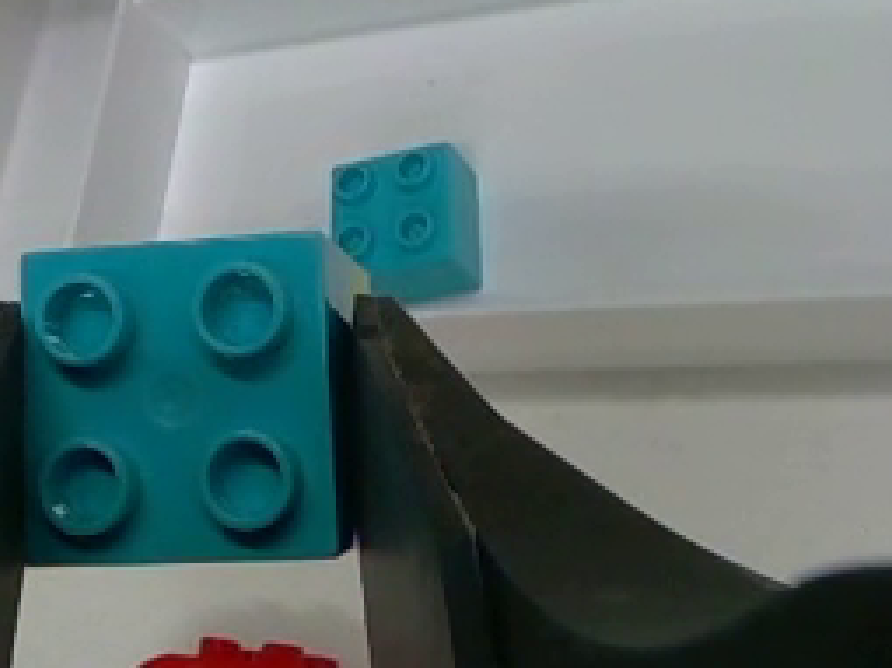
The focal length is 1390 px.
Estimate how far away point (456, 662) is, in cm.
7.1
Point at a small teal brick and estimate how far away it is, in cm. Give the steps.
Pixel: (404, 211)
Endpoints: (333, 228), (477, 220)
Apparent span = sqrt((477 - 333)^2 + (228 - 220)^2) = 144 px
True span: about 3.4 cm
Distance from the camera = focal length * true span / apparent span = 1390 * 3.4 / 144 = 32.8 cm
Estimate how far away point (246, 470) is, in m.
0.13
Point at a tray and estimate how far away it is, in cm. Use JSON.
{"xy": [879, 36], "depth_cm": 30.9}
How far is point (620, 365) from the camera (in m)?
0.30
